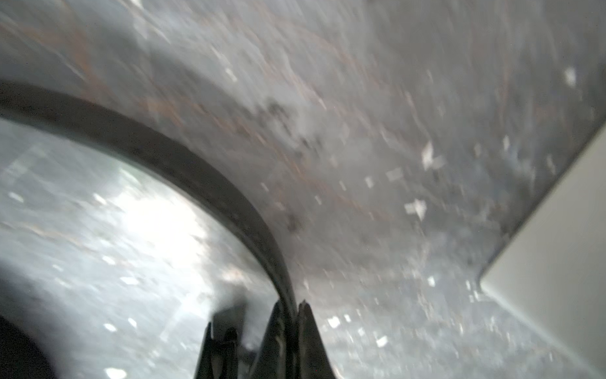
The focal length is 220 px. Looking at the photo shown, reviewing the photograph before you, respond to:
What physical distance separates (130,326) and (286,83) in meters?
0.121

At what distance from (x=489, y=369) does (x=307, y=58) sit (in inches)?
8.90

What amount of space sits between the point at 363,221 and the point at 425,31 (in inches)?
3.01

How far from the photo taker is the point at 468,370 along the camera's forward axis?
15.8 cm

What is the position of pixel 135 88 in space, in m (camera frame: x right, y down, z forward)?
(-0.057, -0.032, 0.073)

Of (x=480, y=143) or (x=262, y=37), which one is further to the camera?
(x=480, y=143)

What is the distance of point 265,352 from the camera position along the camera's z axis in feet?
0.218

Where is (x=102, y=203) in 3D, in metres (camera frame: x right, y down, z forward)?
(-0.076, 0.005, 0.081)

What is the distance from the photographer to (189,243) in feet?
0.298

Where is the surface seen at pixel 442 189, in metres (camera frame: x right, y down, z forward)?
(0.068, 0.000, 0.109)

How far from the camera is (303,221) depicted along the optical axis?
0.100m

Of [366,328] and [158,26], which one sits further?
[366,328]

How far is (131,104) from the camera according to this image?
7.4 cm

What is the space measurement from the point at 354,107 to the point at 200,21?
6.1 centimetres

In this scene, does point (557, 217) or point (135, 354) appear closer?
point (135, 354)

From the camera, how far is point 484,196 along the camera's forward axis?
0.379 ft

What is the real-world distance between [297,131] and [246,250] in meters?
0.052

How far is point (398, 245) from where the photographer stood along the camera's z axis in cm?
11.4

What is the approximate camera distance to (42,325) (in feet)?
0.298

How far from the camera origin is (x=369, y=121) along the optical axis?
9.3cm

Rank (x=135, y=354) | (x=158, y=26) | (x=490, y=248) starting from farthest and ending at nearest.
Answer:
(x=490, y=248) > (x=135, y=354) > (x=158, y=26)

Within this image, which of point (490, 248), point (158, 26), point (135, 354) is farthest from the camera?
point (490, 248)

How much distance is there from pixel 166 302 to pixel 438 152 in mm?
140
